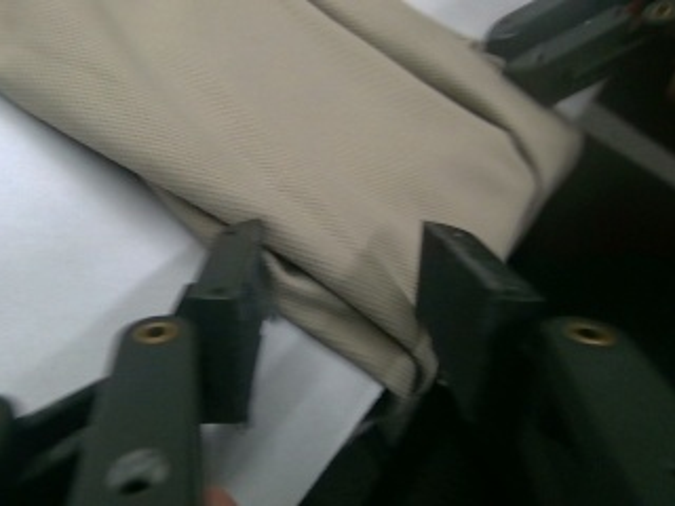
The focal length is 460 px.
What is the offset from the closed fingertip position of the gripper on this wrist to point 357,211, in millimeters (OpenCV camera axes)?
(6, -13, 11)

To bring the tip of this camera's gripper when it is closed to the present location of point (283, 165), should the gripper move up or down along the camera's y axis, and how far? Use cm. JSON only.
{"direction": "up", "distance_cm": 2.6}

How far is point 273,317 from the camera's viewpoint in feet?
0.336

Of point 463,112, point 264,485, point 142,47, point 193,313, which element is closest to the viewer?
point 193,313

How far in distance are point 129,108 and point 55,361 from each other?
2.42 inches

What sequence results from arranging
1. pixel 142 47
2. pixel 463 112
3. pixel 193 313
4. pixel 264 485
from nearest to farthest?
pixel 193 313, pixel 264 485, pixel 142 47, pixel 463 112

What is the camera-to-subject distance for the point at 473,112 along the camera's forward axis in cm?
18.5

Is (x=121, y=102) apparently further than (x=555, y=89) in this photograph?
No

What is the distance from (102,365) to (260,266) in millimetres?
43

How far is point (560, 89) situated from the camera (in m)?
0.192

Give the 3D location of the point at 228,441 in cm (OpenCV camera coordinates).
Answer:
(-2.3, 3.9, 9.3)

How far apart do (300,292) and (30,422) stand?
59 millimetres

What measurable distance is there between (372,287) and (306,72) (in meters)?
0.090

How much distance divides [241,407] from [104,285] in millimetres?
48

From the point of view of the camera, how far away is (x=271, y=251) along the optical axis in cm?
10.6

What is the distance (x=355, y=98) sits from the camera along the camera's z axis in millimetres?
159

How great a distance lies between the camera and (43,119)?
4.10 inches

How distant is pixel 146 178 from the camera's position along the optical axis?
0.104 m

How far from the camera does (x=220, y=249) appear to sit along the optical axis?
0.292 ft

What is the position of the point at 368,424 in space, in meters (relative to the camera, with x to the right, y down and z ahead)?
(0.006, 0.038, 0.101)

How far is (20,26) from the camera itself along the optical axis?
0.388 feet

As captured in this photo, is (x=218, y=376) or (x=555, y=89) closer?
(x=218, y=376)

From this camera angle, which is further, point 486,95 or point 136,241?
point 486,95

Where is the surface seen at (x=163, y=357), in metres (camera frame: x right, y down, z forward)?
(-0.024, 0.014, 0.061)

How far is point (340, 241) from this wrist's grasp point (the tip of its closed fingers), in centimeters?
0.5

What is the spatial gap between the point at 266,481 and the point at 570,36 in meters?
0.188

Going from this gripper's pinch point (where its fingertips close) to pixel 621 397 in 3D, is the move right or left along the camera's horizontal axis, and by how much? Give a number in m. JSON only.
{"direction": "right", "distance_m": 0.035}
